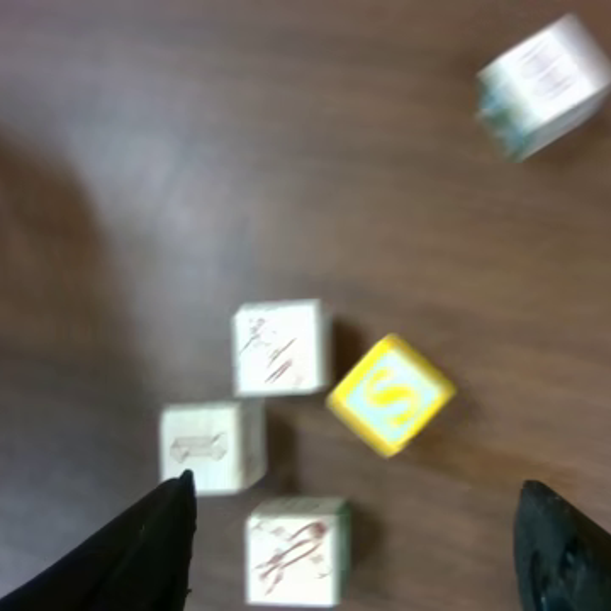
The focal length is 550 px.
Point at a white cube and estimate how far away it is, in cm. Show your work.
Position in the image: (211, 431)
Opposite edges: (213, 403), (213, 494)
Apparent size = 494 - 403 = 91 px
Actual size ≈ 3.1 cm
Distance = focal length * actual size / apparent size = 550 * 3.1 / 91 = 18.7 cm
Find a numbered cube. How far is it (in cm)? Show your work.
Position in the image: (391, 392)
Opposite edges: (355, 432), (423, 360)
Apparent size = sqrt((423 - 355)^2 + (432 - 360)^2) = 99 px
Actual size ≈ 3.3 cm
Distance = focal length * actual size / apparent size = 550 * 3.3 / 99 = 18.3 cm
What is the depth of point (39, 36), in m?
0.252
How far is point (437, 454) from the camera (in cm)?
20.9
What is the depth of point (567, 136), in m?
0.217
